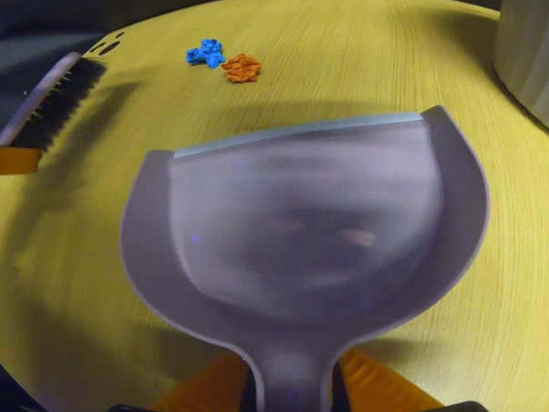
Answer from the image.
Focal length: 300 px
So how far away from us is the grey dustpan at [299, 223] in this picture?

7 in.

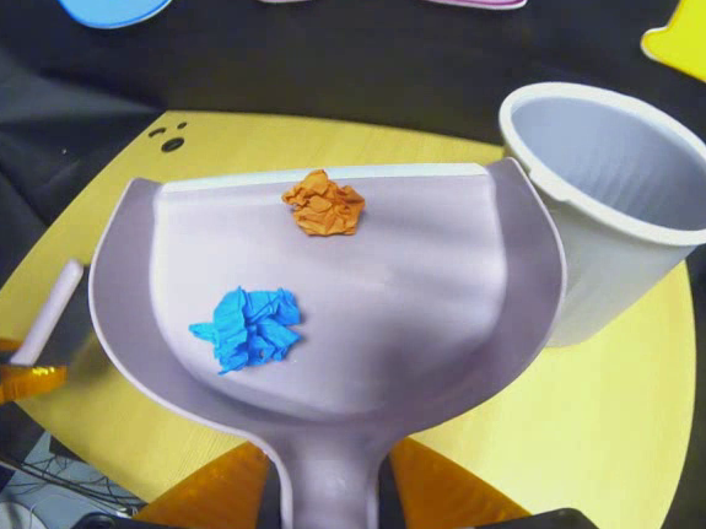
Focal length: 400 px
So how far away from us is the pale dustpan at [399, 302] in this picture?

7 in.

